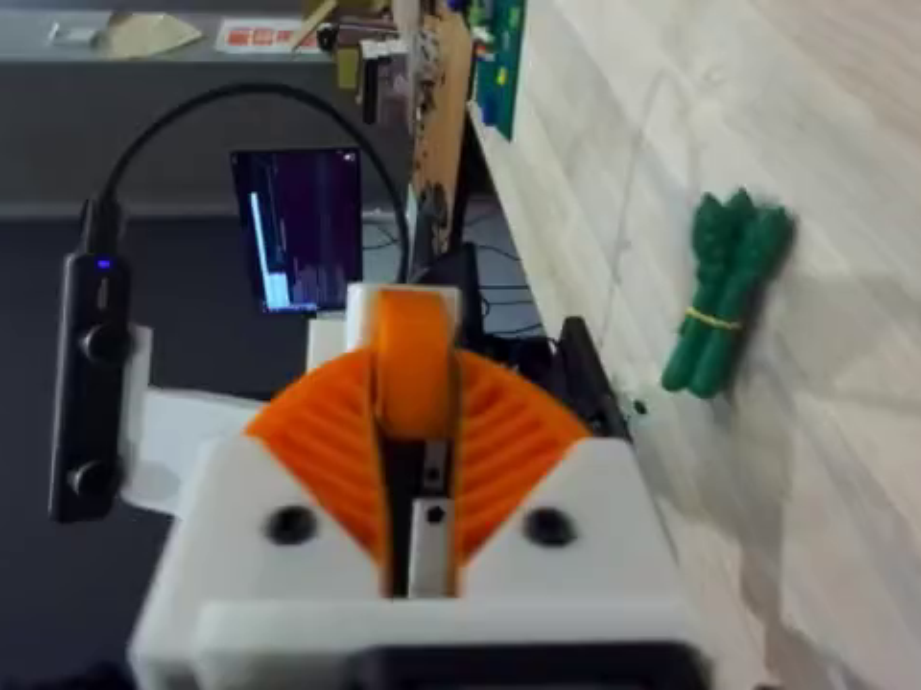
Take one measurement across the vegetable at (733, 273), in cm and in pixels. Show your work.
True size ≈ 9.2 cm
Edges: (710, 397), (749, 196)
Apparent size = √((749 - 710)² + (397 - 196)²) = 205 px
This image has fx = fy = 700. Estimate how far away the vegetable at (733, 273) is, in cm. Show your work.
Depth = focal length × true size / apparent size = 700 × 9.2 / 205 = 31.4 cm
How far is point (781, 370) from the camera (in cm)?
29.1
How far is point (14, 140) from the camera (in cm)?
344.4
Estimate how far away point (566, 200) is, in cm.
54.5
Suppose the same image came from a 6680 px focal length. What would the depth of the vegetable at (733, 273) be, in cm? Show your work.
Depth = focal length × true size / apparent size = 6680 × 9.2 / 205 = 299.8 cm
